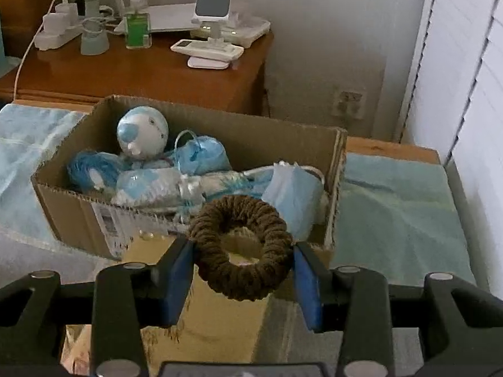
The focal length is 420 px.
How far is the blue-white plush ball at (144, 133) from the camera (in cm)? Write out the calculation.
Physical span ~ 4.6 cm
Endpoints: (116, 133), (168, 133)
Span in pixels = 168 - 116 = 52 px
Depth = focal length * physical span / span in pixels = 420 * 4.6 / 52 = 37.2 cm
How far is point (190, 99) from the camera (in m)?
0.657
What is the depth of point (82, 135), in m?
0.351
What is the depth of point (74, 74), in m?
0.730
